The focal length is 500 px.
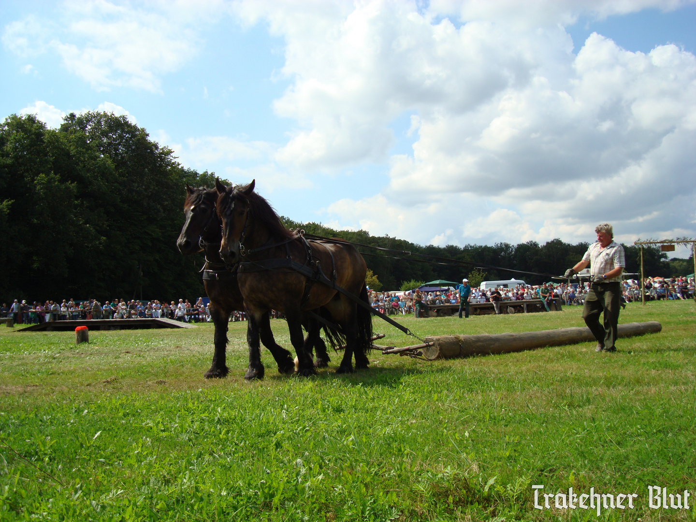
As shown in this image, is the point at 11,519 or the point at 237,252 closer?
the point at 11,519

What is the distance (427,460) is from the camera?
2916 mm

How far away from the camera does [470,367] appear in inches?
265

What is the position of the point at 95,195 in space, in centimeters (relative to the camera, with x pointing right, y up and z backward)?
(-2238, 582, -4412)

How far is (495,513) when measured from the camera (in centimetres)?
237

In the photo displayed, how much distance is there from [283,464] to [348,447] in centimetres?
45

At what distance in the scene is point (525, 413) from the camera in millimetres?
3943

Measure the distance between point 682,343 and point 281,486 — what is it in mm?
8588

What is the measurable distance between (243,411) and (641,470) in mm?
2890

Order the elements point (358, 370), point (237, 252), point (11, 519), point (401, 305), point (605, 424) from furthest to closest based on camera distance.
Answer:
point (401, 305), point (358, 370), point (237, 252), point (605, 424), point (11, 519)

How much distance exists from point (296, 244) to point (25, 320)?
33.7 meters

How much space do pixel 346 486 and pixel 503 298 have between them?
118 ft

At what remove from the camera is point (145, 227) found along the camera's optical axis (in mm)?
47500

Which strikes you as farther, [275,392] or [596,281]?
[596,281]

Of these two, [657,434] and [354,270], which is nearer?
[657,434]

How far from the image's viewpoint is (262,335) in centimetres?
685

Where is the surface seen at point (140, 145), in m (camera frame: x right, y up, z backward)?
(-20.03, 11.12, -47.94)

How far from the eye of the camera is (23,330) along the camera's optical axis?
22.6 meters

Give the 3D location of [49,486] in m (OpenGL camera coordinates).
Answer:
(-1.63, -1.23, -2.71)

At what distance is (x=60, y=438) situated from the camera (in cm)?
353

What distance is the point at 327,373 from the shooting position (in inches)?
283

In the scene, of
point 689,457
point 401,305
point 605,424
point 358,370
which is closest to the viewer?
point 689,457

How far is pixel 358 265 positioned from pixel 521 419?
4.56 meters
